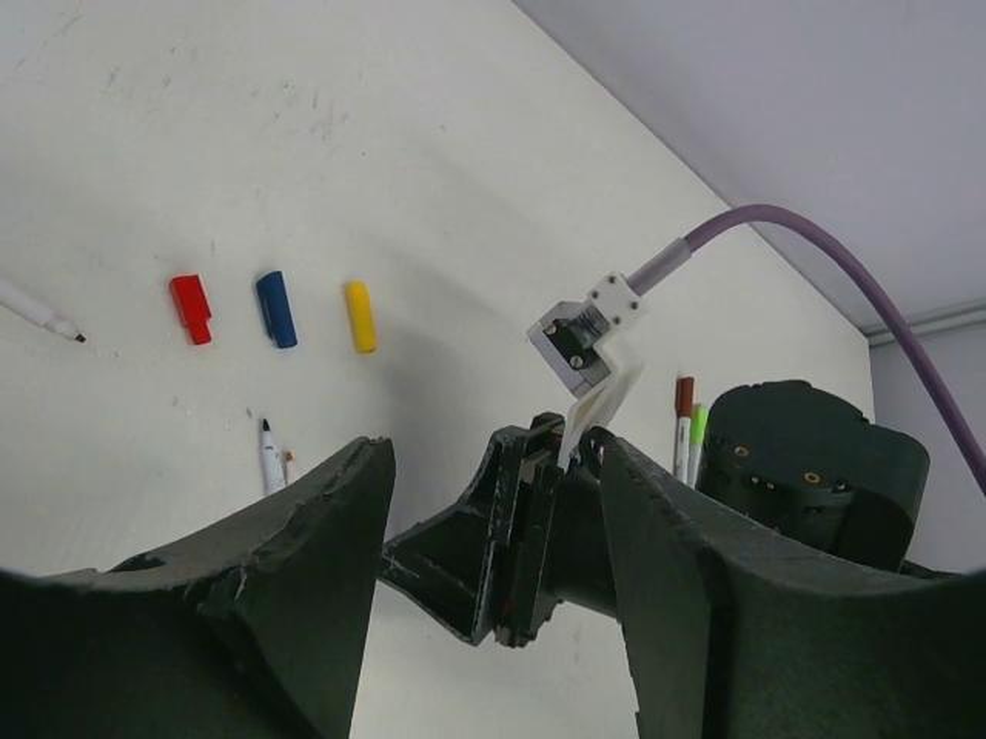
- Sideways move to line up with the white pen at [16, 299], please. Give it in inches.
= 8.1 left
- What forward distance along the approach axis separates the fingertips from the red pen cap at [187, 288]? Give it in inches.
= 5.4
- The gripper tips — how far from the blue pen cap at [275, 308]? Give it in inches.
= 8.6
- What is the depth gap between the gripper fingertips and the white pen at [16, 299], along the approach direction only? Give it in inches.
= 4.1
